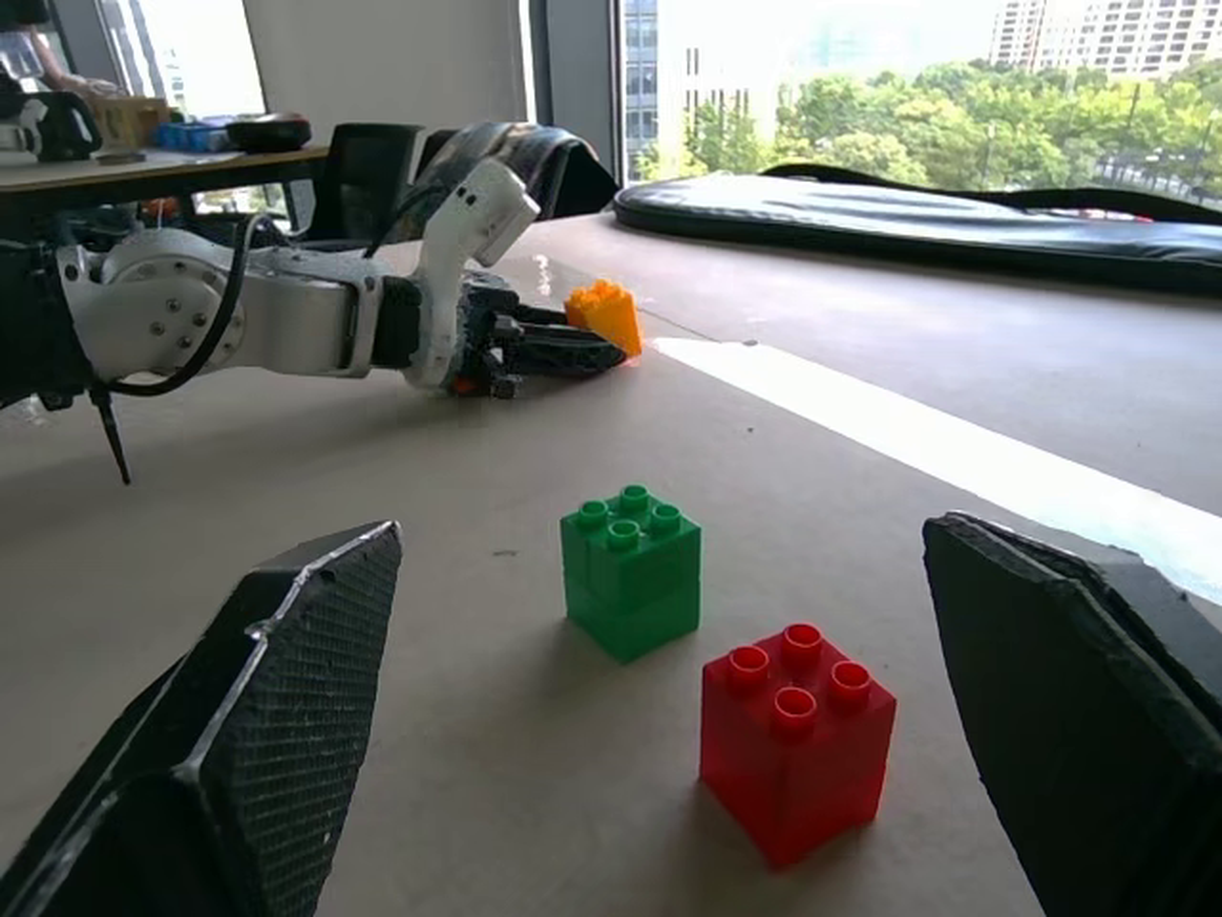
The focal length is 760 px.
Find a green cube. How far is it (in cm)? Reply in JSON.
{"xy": [631, 570], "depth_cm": 22.0}
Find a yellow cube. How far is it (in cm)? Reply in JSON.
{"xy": [606, 316], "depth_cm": 43.0}
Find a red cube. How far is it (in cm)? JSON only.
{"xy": [797, 738], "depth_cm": 15.8}
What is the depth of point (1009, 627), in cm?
7.9
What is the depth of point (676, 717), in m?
0.209
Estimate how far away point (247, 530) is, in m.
0.303
